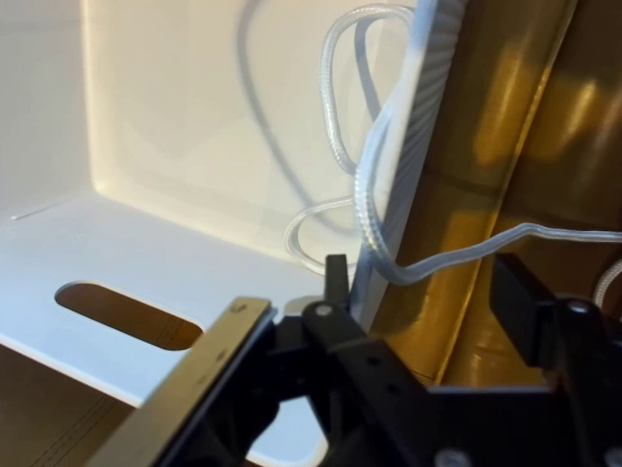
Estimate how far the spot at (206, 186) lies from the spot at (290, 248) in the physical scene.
7.9 cm
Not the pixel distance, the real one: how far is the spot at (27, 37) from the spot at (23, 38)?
0.3 cm
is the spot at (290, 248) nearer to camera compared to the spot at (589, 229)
no
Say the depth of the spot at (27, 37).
32.1 cm
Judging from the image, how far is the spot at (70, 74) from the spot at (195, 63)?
9.7 cm
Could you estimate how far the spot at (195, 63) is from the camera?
32.9 cm
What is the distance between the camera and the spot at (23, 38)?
31.9 cm
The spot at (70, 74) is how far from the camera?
35.3 cm
